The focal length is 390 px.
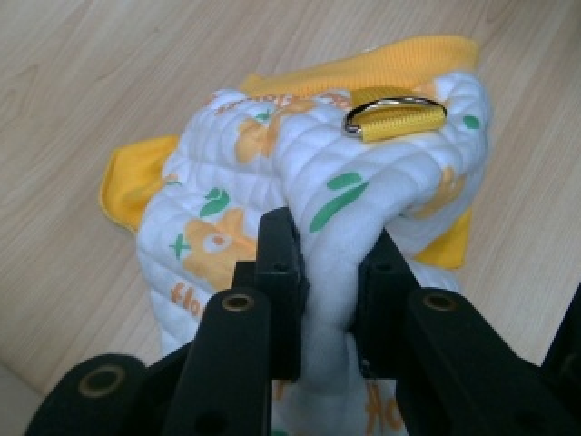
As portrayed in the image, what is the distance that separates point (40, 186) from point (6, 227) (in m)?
0.036

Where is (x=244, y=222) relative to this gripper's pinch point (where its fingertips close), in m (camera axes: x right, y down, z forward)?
(-0.020, -0.005, 0.008)

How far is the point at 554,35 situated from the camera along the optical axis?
29.3 cm

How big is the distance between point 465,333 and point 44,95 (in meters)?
0.324

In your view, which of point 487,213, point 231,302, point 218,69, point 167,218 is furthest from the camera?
point 218,69

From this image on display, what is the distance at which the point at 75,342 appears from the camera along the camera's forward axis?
0.247 meters

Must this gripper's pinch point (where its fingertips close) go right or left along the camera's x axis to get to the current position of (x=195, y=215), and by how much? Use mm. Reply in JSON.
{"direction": "left", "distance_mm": 37}

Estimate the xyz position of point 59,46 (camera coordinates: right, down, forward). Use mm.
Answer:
(-178, -132, 291)

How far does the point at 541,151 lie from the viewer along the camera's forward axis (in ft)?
0.898

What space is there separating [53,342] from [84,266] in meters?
0.052

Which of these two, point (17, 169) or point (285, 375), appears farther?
point (17, 169)

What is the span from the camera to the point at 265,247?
0.084m

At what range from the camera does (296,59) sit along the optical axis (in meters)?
0.289

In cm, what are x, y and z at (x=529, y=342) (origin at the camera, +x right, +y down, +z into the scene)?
(14.7, 7.7, 24.7)

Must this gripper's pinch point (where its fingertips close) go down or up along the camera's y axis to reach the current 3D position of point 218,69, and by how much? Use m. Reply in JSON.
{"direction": "up", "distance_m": 0.116}

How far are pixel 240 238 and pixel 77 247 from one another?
19.3 cm

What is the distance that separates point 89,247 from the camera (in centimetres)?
25.9

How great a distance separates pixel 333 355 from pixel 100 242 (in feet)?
0.745

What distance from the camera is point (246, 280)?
0.085 metres

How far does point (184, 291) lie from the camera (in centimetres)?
11.6

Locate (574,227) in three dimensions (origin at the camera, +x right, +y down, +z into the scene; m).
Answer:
(0.185, 0.007, 0.263)

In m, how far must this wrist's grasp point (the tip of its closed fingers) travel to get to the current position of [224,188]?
0.037

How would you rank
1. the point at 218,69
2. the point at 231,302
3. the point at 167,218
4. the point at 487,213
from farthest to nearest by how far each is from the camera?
the point at 218,69, the point at 487,213, the point at 167,218, the point at 231,302

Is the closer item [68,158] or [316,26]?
[68,158]

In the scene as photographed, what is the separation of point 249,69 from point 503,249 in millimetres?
214

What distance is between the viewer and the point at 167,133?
276mm
